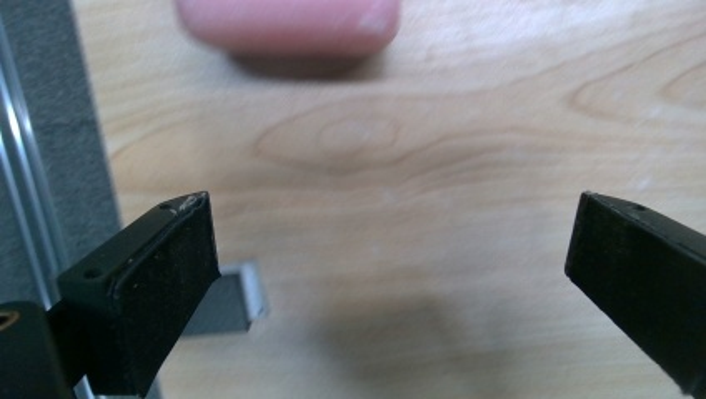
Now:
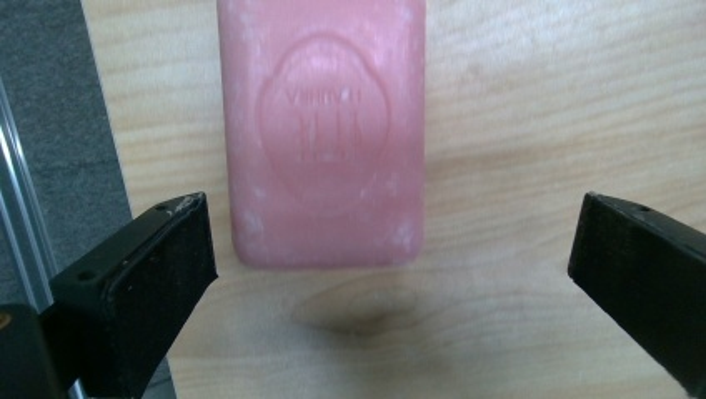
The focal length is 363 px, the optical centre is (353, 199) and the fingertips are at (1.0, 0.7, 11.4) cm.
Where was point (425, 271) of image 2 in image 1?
[407, 98]
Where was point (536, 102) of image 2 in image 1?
out of view
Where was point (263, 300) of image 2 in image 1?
[222, 125]
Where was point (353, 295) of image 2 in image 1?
[326, 122]
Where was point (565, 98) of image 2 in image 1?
out of view
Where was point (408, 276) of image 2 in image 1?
[388, 103]
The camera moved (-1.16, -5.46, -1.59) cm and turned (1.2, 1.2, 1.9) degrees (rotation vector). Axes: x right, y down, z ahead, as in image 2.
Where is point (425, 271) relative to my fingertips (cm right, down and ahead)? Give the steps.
Same point in image 1: (407, 98)
Lens distortion: small
Without the rotation = (407, 98) rotated by (-1.2, -1.2, -1.9) degrees = (396, 105)
Disparity in y = 105 - 271 = -166 px
Pixels from centre = 105 - 199 = -94 px
Depth = (focal length * move down - pixels from centre * move ahead) / disparity = (363 * (-5.46) - (-94) * (-1.59)) / (-166) = (-1981.98 - 149.46) / (-166) = -2131.44 / (-166) = 12.8 cm
Right of the camera = (x - centre x) * depth / focal length = (425 - 353) * 12.8 / 363 = 2.5 cm
Down from the camera = (y - centre y) * depth / focal length = (271 - 199) * 12.8 / 363 = 2.5 cm
From the fingertips = (right, down, depth) - fingertips = (2.5, 2.5, 12.8) - (1.0, 0.7, 11.4) = (1.5, 1.8, 1.4) cm
Between the fingers? no
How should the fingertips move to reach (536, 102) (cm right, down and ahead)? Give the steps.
Same point in image 1: out of view, so can't triangulate
Depth ≈ 11.9 cm
Right of the camera = (x - centre x) * depth / focal length = (536 - 353) * 11.9 / 363 = 6.0 cm
Down from the camera = (y - centre y) * depth / focal length = (102 - 199) * 11.9 / 363 = -3.2 cm
From the fingertips = (right, down, depth) - fingertips = (6.0, -3.2, 11.9) - (1.0, 0.7, 11.4) = (5.0, -3.9, 0.5) cm
Between the fingers? no
